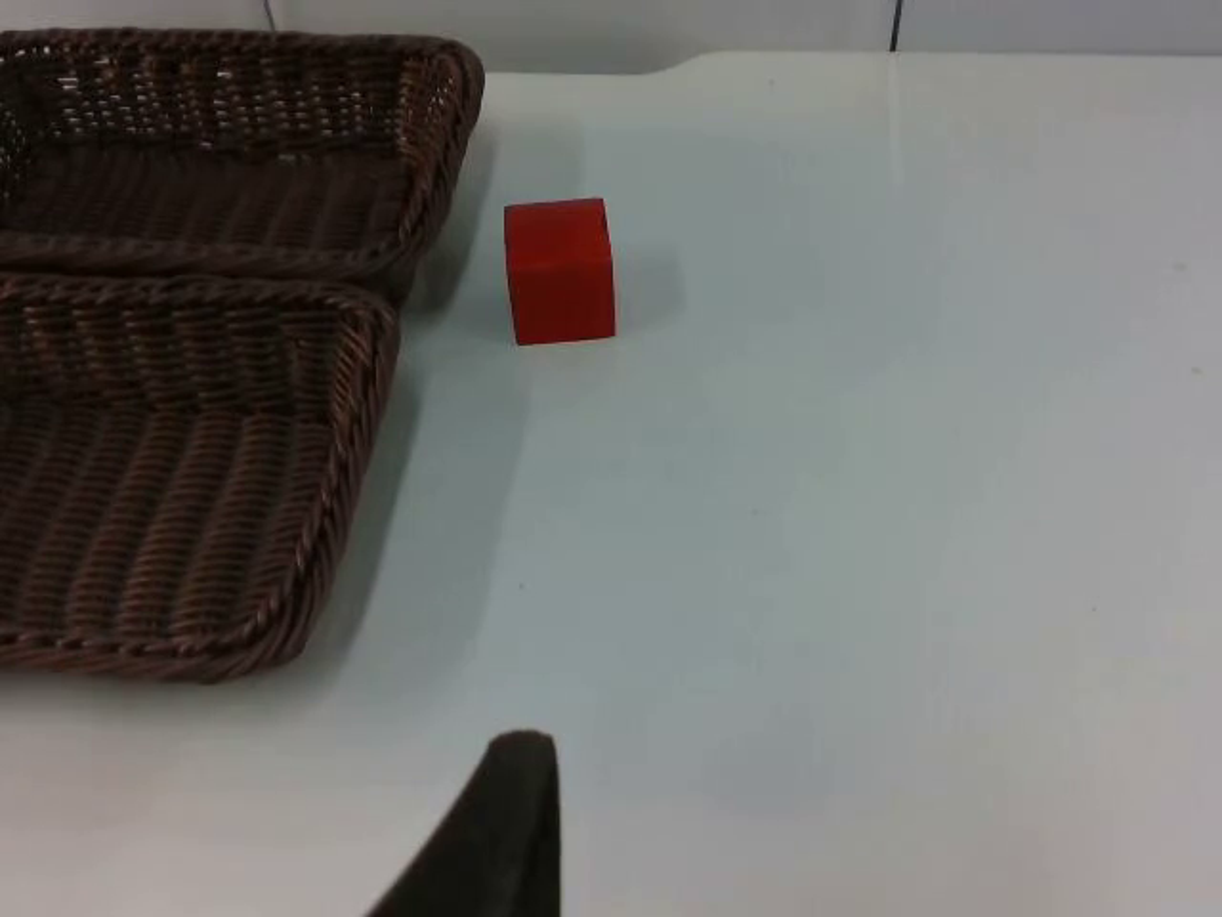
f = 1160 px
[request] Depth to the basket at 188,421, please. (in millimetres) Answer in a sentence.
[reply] Looking through the camera, the basket at 188,421 is about 535 millimetres away.
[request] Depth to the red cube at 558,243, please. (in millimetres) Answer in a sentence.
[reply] Looking through the camera, the red cube at 558,243 is about 546 millimetres away.
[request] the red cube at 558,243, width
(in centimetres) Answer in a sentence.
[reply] The span of the red cube at 558,243 from edge to edge is 4.8 centimetres.
